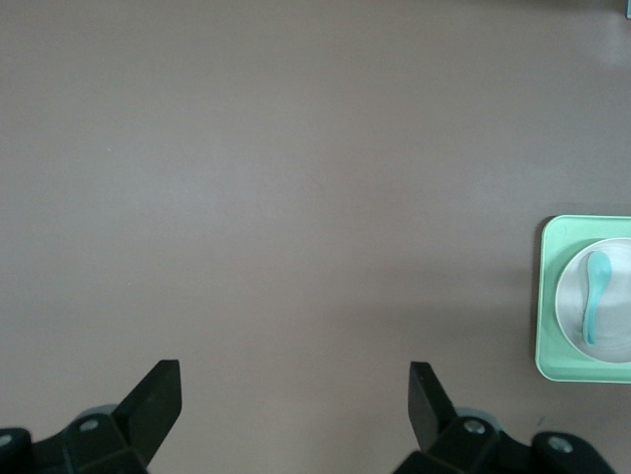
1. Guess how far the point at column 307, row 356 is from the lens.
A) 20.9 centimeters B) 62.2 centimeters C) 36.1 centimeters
B) 62.2 centimeters
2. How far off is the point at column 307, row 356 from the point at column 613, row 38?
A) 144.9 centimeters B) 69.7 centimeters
B) 69.7 centimeters
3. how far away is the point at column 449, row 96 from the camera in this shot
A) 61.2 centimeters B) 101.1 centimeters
A) 61.2 centimeters
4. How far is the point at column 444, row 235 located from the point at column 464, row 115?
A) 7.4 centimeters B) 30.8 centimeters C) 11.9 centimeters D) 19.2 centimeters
D) 19.2 centimeters
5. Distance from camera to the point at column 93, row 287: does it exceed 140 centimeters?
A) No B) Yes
A) No
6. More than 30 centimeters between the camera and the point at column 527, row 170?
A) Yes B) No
A) Yes
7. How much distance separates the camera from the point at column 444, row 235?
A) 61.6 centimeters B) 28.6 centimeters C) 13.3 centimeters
A) 61.6 centimeters
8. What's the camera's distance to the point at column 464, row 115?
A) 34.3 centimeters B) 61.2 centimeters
B) 61.2 centimeters
